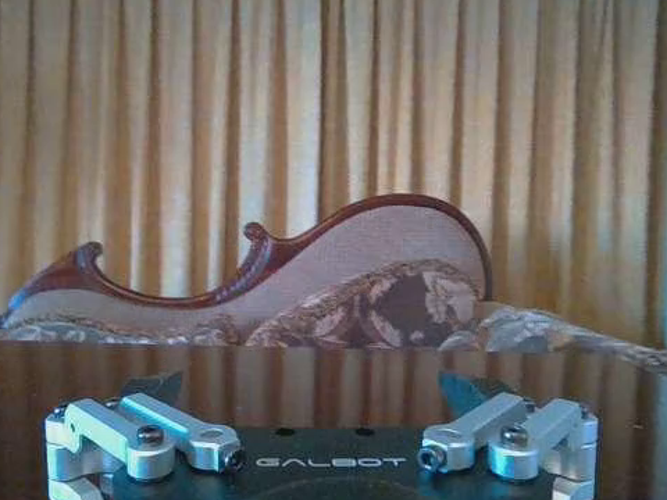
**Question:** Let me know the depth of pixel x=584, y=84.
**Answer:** 2.48 m

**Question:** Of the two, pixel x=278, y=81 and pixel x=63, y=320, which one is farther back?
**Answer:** pixel x=278, y=81

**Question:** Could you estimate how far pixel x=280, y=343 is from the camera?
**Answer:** 1.54 m

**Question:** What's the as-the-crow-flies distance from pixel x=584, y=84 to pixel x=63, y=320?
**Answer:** 2.32 m

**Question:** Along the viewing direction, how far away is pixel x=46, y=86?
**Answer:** 2.24 m

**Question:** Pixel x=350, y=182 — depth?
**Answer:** 2.41 m

